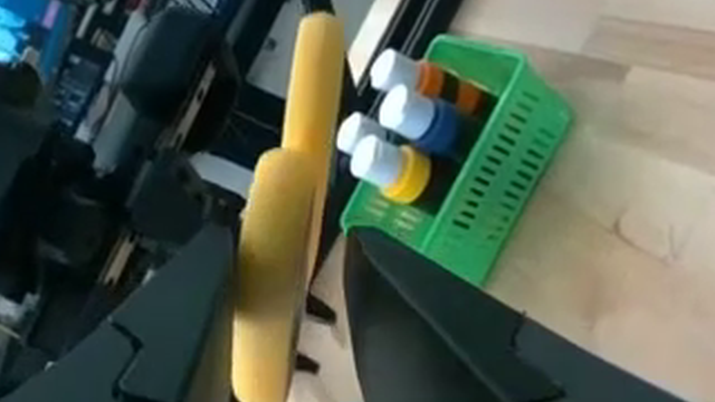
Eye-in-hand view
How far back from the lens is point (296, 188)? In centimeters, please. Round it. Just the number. 11
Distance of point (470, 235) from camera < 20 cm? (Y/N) N.
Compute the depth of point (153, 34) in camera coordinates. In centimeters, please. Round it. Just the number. 26
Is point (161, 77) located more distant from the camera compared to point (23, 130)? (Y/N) Y.
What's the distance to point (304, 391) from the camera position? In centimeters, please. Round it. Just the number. 60
